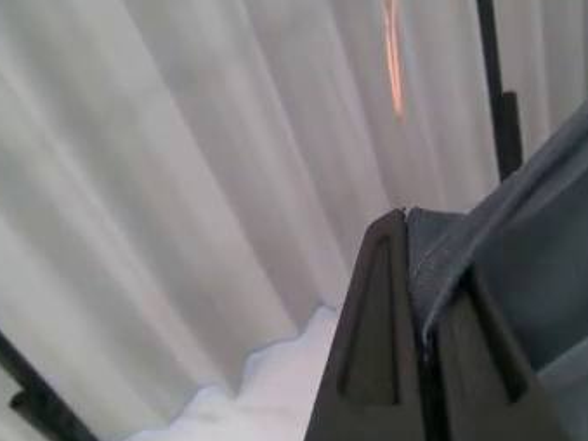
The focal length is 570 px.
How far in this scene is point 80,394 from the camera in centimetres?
141.4

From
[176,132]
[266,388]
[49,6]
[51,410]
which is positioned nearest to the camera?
[51,410]

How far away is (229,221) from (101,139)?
0.337 metres

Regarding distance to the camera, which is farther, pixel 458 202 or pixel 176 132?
pixel 458 202

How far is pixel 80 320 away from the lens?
1301 mm

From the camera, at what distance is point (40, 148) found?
113.9cm

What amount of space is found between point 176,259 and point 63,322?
273mm

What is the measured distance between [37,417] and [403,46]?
1107 mm

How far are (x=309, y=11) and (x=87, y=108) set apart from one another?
504 mm

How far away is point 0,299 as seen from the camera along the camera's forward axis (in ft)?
4.041

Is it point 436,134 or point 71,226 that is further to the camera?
point 436,134

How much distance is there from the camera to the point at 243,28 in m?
1.211

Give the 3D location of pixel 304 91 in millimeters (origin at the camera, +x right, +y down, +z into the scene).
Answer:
(28, -295, 1318)

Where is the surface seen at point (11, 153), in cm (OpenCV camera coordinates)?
(-52.1, -12.2, 112.2)

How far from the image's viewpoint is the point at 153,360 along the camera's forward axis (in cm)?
143.8

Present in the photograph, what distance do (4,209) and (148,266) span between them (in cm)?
30.2

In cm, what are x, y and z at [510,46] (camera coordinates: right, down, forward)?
(59.8, -48.0, 151.4)

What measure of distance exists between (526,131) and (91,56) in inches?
48.24

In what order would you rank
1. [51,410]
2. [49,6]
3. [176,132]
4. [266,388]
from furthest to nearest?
[266,388]
[176,132]
[49,6]
[51,410]

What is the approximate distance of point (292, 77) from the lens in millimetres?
1293

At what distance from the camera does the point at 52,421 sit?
643 millimetres

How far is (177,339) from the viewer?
4.676ft

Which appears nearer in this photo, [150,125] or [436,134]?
[150,125]
